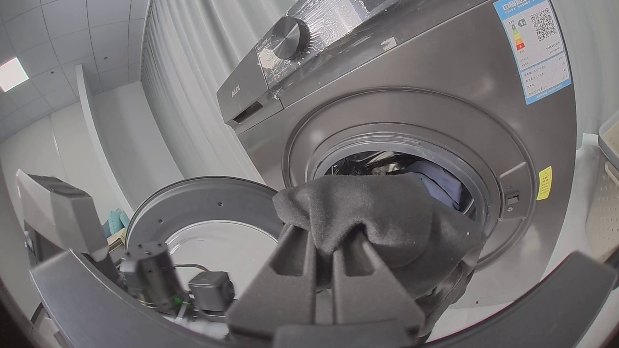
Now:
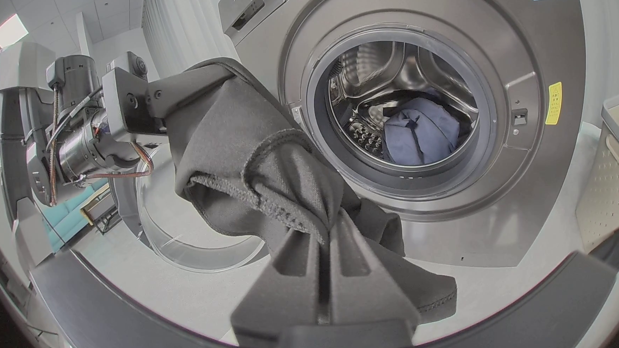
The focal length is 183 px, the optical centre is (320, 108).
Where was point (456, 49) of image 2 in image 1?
[449, 155]
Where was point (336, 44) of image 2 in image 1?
[337, 150]
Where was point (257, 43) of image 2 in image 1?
[260, 139]
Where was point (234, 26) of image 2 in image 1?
[235, 119]
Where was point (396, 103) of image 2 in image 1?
[398, 167]
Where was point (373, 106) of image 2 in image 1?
[377, 170]
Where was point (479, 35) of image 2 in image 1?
[471, 140]
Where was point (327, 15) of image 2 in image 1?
[325, 124]
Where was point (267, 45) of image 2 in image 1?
[270, 143]
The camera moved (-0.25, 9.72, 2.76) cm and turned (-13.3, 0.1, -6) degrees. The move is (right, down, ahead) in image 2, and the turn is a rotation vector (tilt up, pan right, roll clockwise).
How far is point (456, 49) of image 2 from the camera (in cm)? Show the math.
In image 1: (449, 155)
Lens distortion: too large to triangulate
Estimated depth ≈ 17.7 cm
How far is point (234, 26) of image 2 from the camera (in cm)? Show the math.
In image 1: (235, 119)
Lens distortion: too large to triangulate
Estimated depth ≈ 36.2 cm
